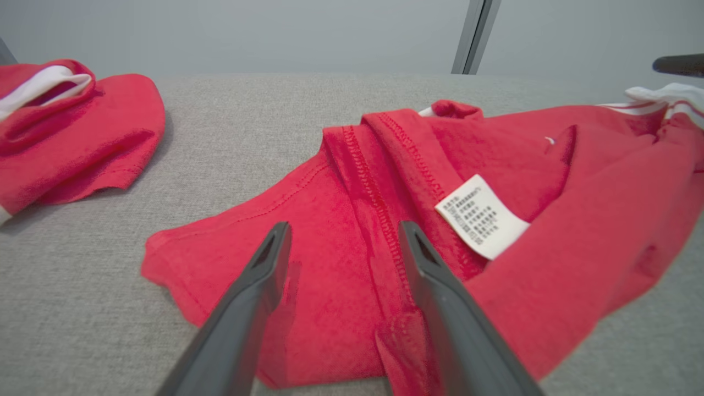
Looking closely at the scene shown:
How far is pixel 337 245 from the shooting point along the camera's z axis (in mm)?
128

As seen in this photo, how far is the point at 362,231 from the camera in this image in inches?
5.24

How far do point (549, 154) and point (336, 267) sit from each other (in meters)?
0.12

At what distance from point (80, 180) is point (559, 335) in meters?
0.25

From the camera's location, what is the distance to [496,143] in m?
0.12

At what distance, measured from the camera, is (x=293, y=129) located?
21.3 cm

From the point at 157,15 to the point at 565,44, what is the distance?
85.7cm

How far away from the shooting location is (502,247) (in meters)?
0.10

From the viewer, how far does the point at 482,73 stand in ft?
2.06

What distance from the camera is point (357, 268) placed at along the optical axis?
120 mm

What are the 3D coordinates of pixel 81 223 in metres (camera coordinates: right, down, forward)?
(-0.153, 0.008, 0.146)

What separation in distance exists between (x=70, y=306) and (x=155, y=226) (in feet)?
0.16

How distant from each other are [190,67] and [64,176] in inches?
20.71

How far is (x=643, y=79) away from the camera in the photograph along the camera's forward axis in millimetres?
629

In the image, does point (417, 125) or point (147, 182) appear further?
point (147, 182)

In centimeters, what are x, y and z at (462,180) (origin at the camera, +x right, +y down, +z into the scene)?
(4.7, -1.3, 11.6)

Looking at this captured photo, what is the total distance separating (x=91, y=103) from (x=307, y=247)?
198mm

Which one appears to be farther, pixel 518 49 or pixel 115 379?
pixel 518 49

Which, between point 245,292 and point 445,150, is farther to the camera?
point 445,150

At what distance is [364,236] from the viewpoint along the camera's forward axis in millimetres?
131

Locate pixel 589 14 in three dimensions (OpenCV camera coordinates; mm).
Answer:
(502, -415, 535)

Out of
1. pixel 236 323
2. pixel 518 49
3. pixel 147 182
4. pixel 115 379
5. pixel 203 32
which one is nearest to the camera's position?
pixel 236 323

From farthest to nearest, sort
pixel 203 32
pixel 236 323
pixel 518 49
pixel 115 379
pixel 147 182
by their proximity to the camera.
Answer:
pixel 518 49, pixel 203 32, pixel 147 182, pixel 115 379, pixel 236 323
